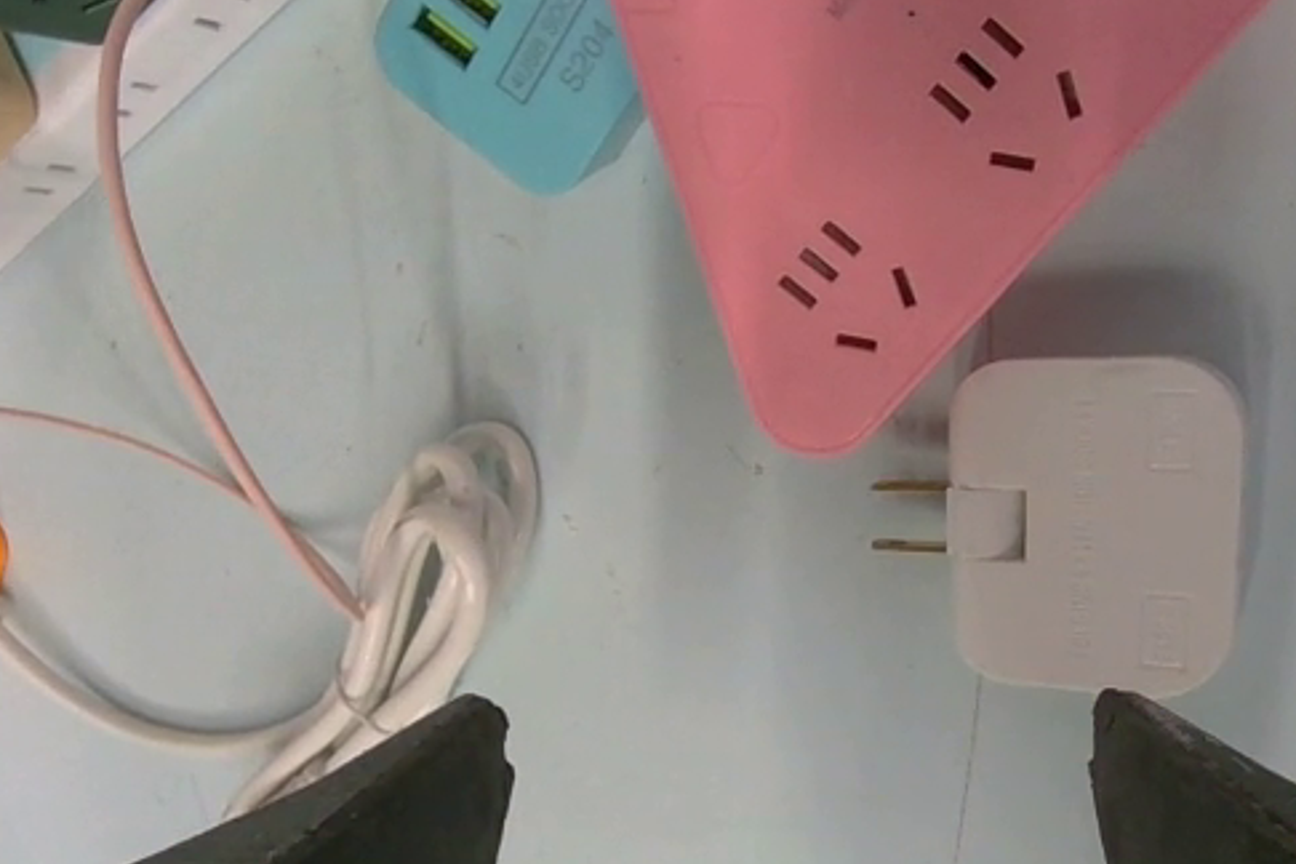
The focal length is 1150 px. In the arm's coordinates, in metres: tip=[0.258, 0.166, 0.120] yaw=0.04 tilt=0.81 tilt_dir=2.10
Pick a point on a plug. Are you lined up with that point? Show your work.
Plug: pixel (1094, 548)
Spot straight below the gripper: (1000, 595)
Offset right in the picture ~ 0.018 m
Offset up in the picture ~ 0.011 m
Picture right, in the arm's axes = (cos(yaw), sin(yaw)) = (cos(0.04), sin(0.04)) = (0.999, 0.040)
Picture up, in the arm's axes = (-sin(yaw), cos(yaw)) = (-0.040, 0.999)
Move = offset right * picture right + offset up * picture up = 0.018 * (0.999, 0.040) + 0.011 * (-0.040, 0.999) = (0.018, 0.012) m
New position = tip + move = (0.258, 0.166) + (0.018, 0.012) = (0.276, 0.178) m
Length of the move = sqrt(0.018**2 + 0.012**2) = 0.022 m
Lined up (within 0.02 m)? 0.022 >= 0.02, so no
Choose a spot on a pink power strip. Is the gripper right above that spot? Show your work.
Pink power strip: pixel (905, 89)
Spot straight below the gripper: (1000, 595)
Offset right in the picture ~ -0.009 m
Offset up in the picture ~ 0.089 m
Picture right, in the arm's axes = (cos(yaw), sin(yaw)) = (cos(0.04), sin(0.04)) = (0.999, 0.040)
Picture up, in the arm's axes = (-sin(yaw), cos(yaw)) = (-0.040, 0.999)
Move = offset right * picture right + offset up * picture up = -0.009 * (0.999, 0.040) + 0.089 * (-0.040, 0.999) = (-0.013, 0.089) m
New position = tip + move = (0.258, 0.166) + (-0.013, 0.089) = (0.245, 0.255) m
Length of the move = sqrt((-0.013)**2 + 0.089**2) = 0.090 m
Lined up (within 0.02 m)? 0.090 >= 0.02, so no
